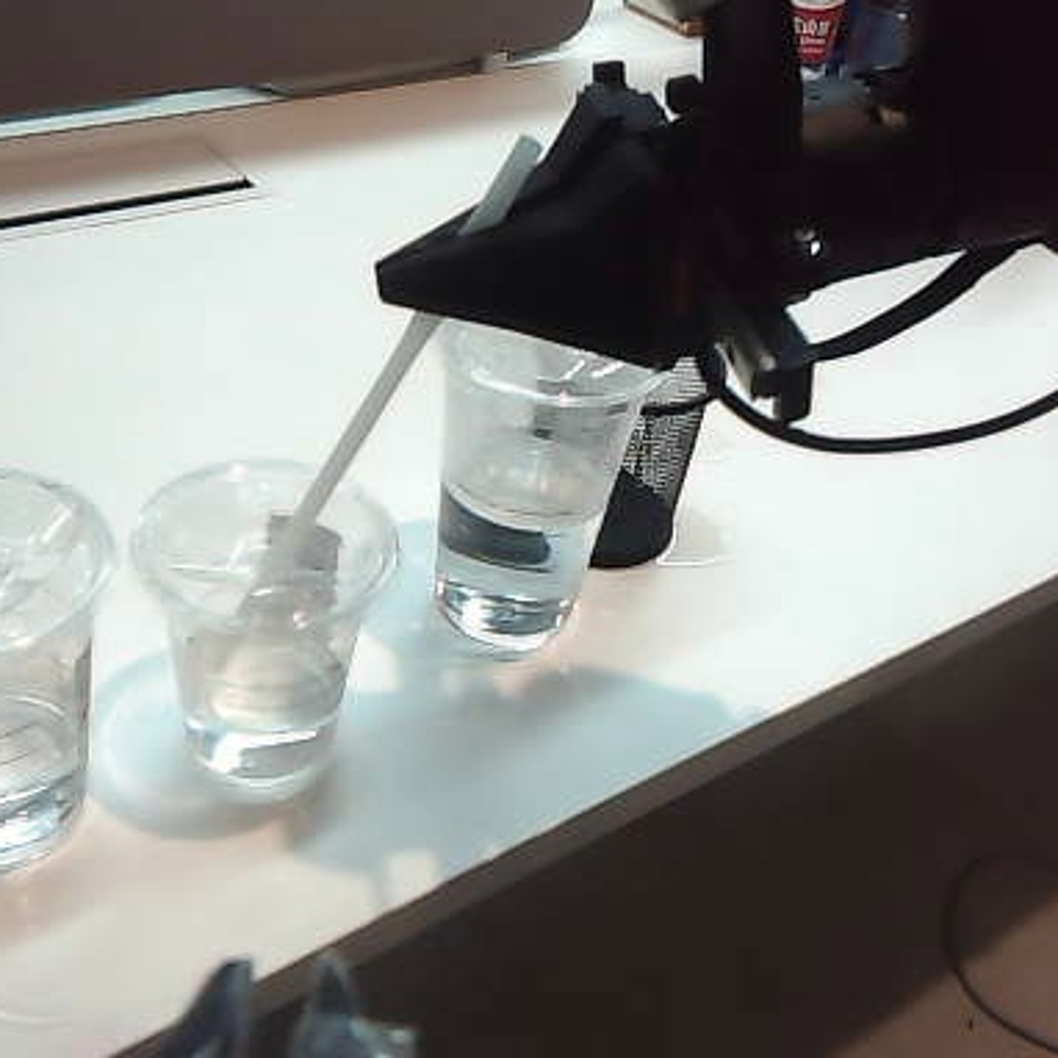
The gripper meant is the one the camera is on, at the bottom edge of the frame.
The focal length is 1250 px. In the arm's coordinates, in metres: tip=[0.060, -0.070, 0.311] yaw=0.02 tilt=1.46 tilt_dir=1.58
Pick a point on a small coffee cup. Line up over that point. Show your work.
Small coffee cup: at (264, 643)
Spot straight below the gripper: below the picture
Error right in the picture ~ -0.032 m
Error up in the picture ~ 0.284 m
Picture right, in the arm's axes = (cos(yaw), sin(yaw)) = (cos(0.02), sin(0.02)) = (1.000, 0.020)
Picture up, in the arm's axes = (-sin(yaw), cos(yaw)) = (-0.020, 1.000)
Move = error right * picture right + error up * picture up = -0.032 * (1.000, 0.020) + 0.284 * (-0.020, 1.000) = (-0.038, 0.283) m
Target = tip + move = (0.060, -0.070) + (-0.038, 0.283) = (0.022, 0.213) m
Distance to move = sqrt((-0.038)**2 + 0.283**2) = 0.286 m
Lined up already (within 0.02 m)? 0.286 >= 0.02, so no
